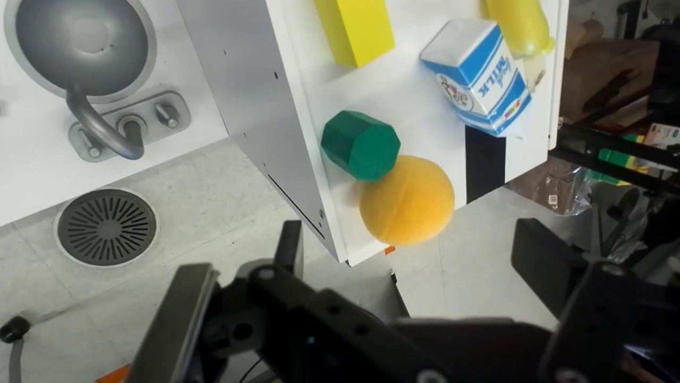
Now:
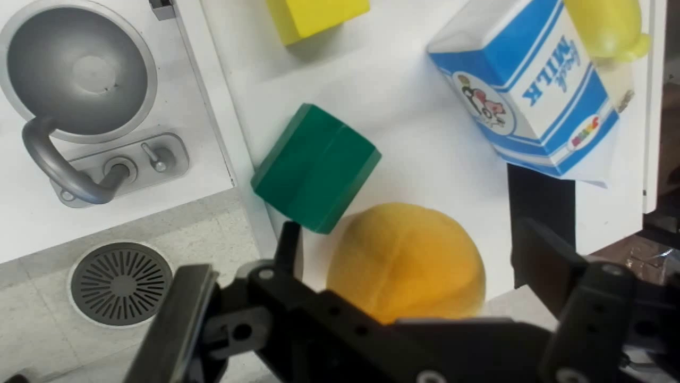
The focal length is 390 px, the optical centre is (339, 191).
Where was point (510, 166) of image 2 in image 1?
[467, 126]
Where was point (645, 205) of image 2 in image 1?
[549, 144]
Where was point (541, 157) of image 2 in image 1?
[487, 124]
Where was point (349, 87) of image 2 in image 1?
[373, 84]
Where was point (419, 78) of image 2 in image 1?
[414, 75]
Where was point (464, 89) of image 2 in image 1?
[443, 83]
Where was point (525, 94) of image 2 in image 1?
[479, 90]
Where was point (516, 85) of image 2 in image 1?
[475, 85]
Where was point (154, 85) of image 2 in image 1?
[154, 48]
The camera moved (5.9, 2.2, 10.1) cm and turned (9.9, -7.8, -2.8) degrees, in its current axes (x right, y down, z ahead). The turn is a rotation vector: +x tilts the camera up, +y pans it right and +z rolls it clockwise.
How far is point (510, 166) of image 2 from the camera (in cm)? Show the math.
In image 1: (467, 126)
Lens distortion: small
Without the rotation = (467, 126) rotated by (-9.9, 7.8, 2.8) degrees = (528, 200)
Parallax in y = 200 - 166 = 34 px
Pixels from centre = 200 - 191 = 9 px
Depth = (focal length * move down - pixels from centre * move ahead) / parallax = (390 * 2.2 - 9 * 10.1) / 34 = (858 - 90.9) / 34 = 767.1 / 34 = 22.6 cm
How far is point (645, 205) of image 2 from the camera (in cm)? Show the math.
In image 1: (549, 144)
Lens distortion: small
Without the rotation = (549, 144) rotated by (-9.9, 7.8, 2.8) degrees = (623, 223)
Parallax in x = 623 - 645 = -22 px
Pixels from centre = 623 - 339 = 284 px
Depth = (focal length * move right - pixels from centre * move ahead) / parallax = (390 * 5.9 - 284 * 10.1) / (-22) = (2301 - 2868.4) / (-22) = -567.4 / (-22) = 25.8 cm
